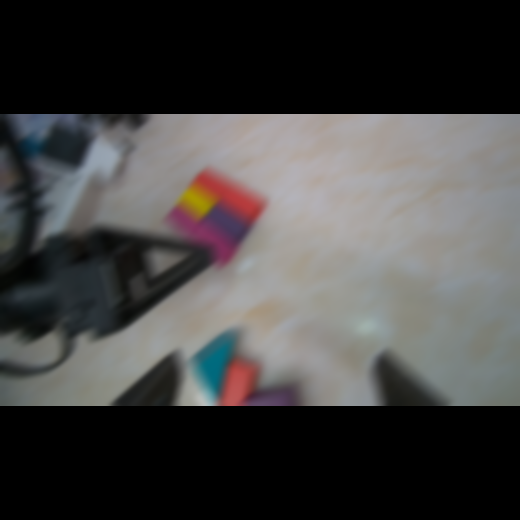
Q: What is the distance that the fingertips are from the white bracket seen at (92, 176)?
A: The white bracket seen at (92, 176) is 7.4 inches away.
